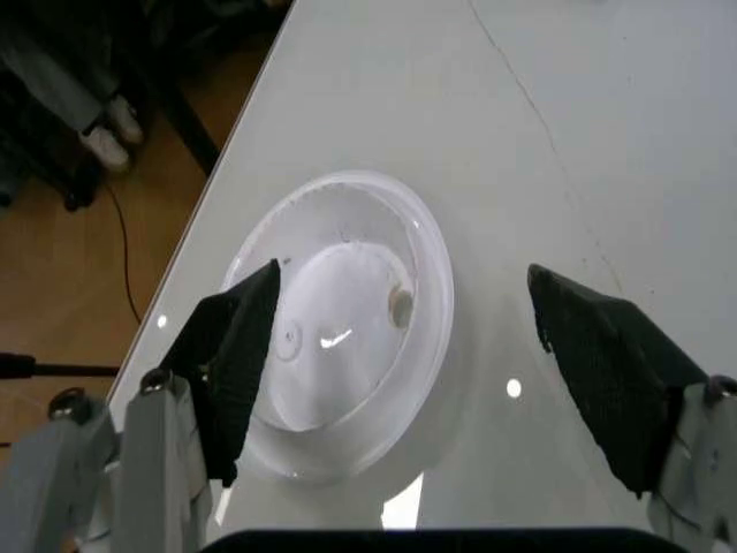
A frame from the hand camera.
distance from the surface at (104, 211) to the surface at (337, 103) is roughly one hundred seventy-four centimetres
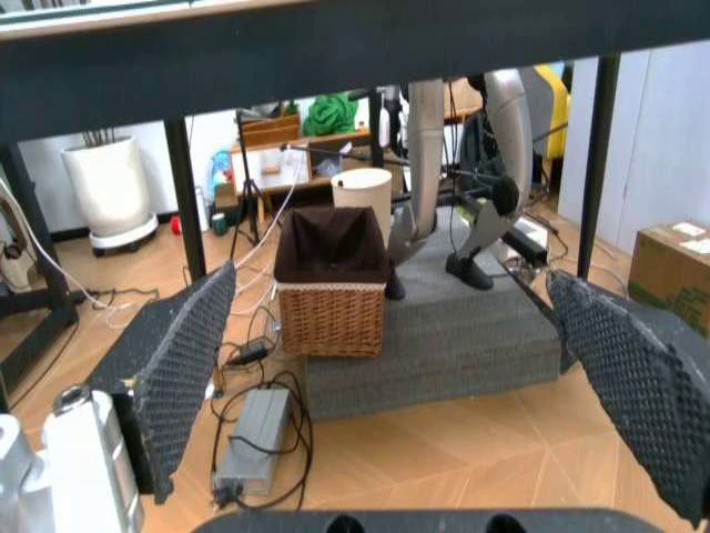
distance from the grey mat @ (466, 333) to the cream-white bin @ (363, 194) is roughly fifty-four centimetres
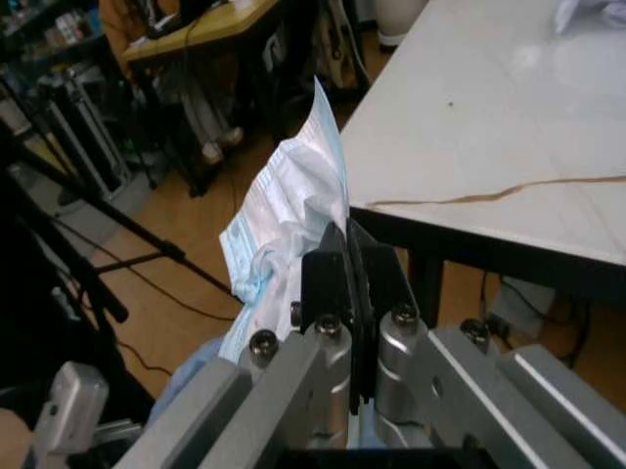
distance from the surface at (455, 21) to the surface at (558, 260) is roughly thirty-three centimetres
